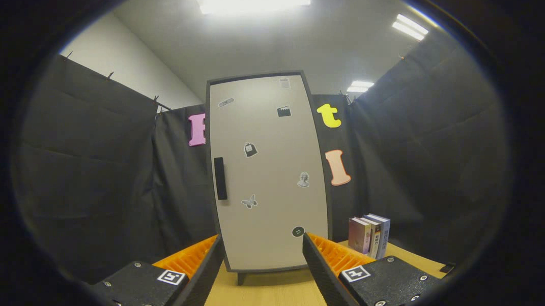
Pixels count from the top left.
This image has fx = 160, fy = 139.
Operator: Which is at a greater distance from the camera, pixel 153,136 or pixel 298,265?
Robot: Pixel 153,136
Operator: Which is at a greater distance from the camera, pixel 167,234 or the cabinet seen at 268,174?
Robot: Pixel 167,234
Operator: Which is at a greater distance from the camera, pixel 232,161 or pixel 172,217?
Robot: Pixel 172,217
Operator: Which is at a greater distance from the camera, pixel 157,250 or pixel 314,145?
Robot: Pixel 157,250
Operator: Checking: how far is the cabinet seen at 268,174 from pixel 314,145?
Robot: ~16.6 centimeters
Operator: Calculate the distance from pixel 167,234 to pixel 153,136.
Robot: ~88.2 centimeters
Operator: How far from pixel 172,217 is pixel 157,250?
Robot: ~33.9 centimeters
